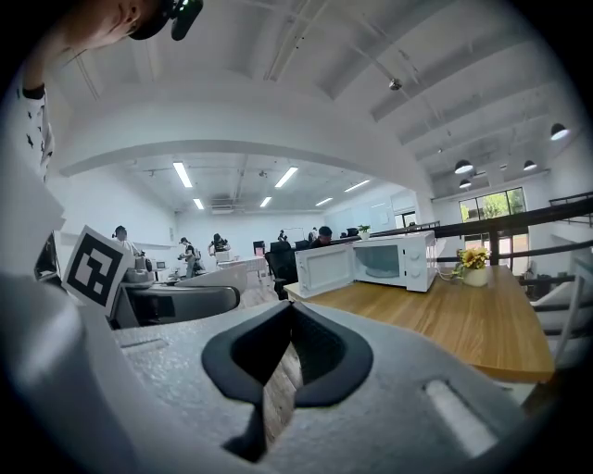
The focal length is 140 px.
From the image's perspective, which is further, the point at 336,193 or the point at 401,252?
the point at 336,193

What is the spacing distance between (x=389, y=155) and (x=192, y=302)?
152.23 inches

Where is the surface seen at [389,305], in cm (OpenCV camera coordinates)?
(38.3, 28.6, 46.9)

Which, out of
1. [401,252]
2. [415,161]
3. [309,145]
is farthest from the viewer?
[415,161]

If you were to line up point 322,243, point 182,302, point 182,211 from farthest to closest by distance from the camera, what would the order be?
point 182,211 > point 322,243 > point 182,302

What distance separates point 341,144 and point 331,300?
2.187m

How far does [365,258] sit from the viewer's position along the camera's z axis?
0.827 meters

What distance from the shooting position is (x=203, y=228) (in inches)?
201.24

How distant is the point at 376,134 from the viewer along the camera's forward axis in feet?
8.095

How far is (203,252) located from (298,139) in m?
5.419

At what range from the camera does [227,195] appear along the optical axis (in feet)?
16.787

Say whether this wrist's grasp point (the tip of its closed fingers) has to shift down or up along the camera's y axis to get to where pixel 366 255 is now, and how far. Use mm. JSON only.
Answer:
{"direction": "down", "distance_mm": 71}

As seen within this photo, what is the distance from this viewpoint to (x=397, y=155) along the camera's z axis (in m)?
2.813

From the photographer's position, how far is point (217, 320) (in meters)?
0.069

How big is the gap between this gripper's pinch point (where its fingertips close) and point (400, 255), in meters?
0.696

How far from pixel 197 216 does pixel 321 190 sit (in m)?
5.107

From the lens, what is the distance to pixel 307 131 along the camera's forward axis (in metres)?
1.624

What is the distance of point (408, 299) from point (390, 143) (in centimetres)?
390.0

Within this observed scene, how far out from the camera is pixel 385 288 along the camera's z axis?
63.2cm

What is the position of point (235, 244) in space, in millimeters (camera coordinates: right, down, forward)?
(-2297, 377, 5247)

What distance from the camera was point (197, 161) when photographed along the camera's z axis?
9.173 ft

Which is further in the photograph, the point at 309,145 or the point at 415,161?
the point at 415,161

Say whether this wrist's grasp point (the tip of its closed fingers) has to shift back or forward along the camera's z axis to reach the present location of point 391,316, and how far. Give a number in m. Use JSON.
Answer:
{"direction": "forward", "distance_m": 0.297}

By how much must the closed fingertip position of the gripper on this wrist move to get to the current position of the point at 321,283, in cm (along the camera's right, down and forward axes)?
(15.2, 21.4, 63.5)

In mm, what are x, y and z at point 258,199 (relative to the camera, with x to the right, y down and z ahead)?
(-1454, -1422, 5396)

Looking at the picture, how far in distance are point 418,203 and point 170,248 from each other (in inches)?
352.98

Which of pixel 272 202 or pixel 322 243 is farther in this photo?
pixel 272 202
